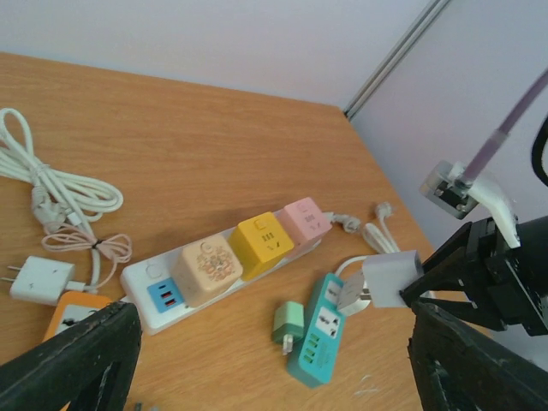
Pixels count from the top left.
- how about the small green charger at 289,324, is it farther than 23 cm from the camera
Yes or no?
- yes
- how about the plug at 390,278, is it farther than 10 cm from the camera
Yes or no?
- yes
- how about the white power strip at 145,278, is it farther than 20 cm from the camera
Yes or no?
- yes
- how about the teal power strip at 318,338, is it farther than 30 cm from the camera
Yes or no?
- yes
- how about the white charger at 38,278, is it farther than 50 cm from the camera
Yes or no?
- no
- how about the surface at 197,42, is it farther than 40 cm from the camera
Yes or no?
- yes
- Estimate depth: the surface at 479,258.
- 24.1 cm
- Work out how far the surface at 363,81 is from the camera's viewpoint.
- 90.5 cm
